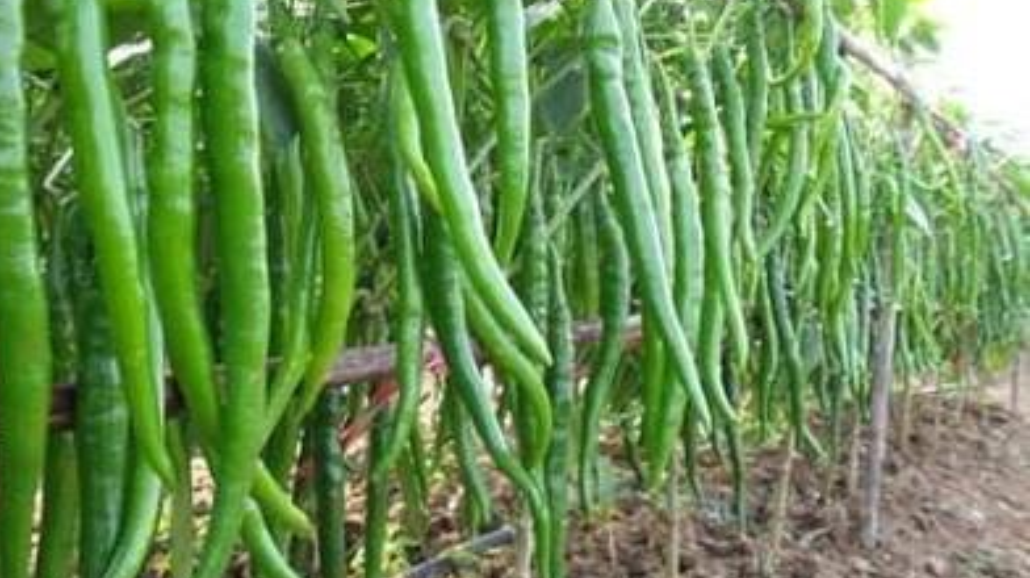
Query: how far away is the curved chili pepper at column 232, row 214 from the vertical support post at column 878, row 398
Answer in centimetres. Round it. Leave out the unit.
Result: 190
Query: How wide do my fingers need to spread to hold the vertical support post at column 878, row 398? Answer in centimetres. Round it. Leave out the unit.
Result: 2
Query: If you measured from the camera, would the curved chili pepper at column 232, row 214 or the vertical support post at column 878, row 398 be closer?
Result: curved chili pepper
